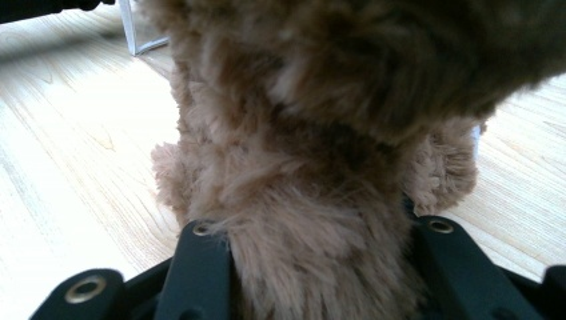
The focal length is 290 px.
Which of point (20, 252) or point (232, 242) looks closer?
point (232, 242)

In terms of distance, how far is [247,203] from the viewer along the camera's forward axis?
0.228 feet

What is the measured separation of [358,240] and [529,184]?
23.5cm

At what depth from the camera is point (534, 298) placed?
0.205 ft

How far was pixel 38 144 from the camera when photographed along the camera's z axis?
9.60 inches

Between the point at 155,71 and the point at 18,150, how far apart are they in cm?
15.1

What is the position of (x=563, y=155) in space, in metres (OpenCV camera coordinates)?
(0.244, -0.004, 0.250)

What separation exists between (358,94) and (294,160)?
0.021 meters

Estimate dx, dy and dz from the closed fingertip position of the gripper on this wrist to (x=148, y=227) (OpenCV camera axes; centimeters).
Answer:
(-9.8, 3.9, 8.1)

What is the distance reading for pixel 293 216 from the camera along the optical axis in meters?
0.065

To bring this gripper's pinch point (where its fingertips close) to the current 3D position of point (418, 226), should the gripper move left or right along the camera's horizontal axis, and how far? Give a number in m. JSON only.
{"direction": "right", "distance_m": 0.025}

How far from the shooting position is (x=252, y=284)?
61 millimetres

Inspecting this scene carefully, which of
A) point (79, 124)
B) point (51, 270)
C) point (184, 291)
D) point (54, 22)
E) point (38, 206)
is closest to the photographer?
point (184, 291)

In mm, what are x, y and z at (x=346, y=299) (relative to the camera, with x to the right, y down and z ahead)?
(13, 29, 60)

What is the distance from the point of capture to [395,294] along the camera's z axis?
6.3 cm

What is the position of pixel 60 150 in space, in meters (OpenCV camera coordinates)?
(-0.185, -0.008, 0.240)

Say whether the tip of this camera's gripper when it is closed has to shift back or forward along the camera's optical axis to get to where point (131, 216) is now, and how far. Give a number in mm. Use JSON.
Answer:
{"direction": "forward", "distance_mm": 86}

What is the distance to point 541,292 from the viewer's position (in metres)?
0.062

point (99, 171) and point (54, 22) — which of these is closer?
point (99, 171)

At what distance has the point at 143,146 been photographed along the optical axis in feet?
0.807

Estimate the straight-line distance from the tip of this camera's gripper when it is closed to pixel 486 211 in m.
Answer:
0.165

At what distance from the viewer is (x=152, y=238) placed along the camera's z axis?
0.187 metres

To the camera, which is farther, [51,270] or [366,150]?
[51,270]

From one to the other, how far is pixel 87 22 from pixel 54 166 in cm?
30.4

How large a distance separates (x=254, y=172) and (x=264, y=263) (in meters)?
0.021

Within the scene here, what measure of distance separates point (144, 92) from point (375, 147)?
292 millimetres

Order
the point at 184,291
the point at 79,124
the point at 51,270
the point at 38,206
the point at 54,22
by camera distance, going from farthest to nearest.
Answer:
the point at 54,22, the point at 79,124, the point at 38,206, the point at 51,270, the point at 184,291
